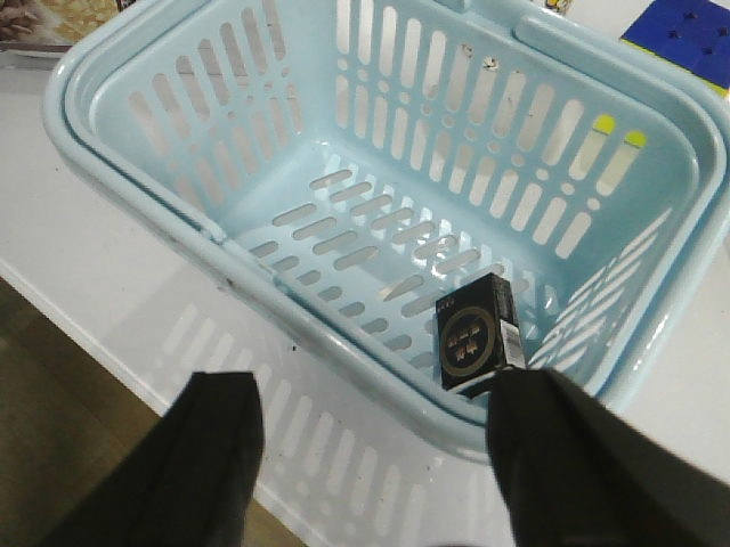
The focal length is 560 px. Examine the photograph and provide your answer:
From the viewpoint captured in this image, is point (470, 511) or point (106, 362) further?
point (106, 362)

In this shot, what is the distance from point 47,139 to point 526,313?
0.442 m

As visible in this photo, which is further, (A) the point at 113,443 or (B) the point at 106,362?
(A) the point at 113,443

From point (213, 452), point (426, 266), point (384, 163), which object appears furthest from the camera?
point (384, 163)

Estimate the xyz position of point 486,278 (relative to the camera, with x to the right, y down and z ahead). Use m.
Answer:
(0.086, 0.013, 0.384)

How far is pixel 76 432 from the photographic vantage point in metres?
1.167

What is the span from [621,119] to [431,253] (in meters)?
0.178

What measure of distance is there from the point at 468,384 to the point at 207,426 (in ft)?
0.946

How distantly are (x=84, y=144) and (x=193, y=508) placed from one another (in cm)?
24.8

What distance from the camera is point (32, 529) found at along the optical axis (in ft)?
3.529

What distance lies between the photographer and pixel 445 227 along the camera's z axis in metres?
0.461

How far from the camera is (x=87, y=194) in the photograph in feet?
1.585

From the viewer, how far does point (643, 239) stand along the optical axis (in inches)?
11.87

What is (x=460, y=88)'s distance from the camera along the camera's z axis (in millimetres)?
371

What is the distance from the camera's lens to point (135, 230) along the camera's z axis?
465mm

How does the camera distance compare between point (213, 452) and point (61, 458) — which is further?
point (61, 458)

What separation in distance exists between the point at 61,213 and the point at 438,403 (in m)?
0.396

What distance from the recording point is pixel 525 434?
9.2cm

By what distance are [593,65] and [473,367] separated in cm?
19.1

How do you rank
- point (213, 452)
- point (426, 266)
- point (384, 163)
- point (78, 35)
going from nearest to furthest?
point (213, 452), point (426, 266), point (384, 163), point (78, 35)

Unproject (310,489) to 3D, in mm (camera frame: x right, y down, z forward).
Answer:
(-33, 150, 370)

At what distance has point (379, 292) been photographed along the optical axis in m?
0.433

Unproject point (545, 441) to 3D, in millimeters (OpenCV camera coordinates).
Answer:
(29, 29, 90)
